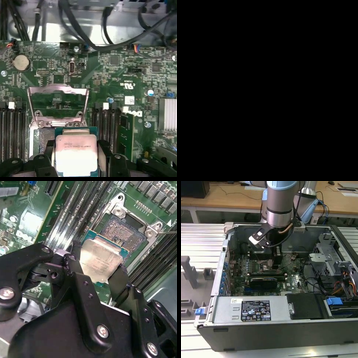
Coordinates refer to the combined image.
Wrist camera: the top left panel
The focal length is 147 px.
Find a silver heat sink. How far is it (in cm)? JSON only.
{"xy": [172, 113], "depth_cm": 18.8}
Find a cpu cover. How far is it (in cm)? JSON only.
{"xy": [57, 89], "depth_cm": 19.4}
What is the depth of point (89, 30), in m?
0.209
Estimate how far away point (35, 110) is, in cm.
19.3
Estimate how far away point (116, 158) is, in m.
0.108
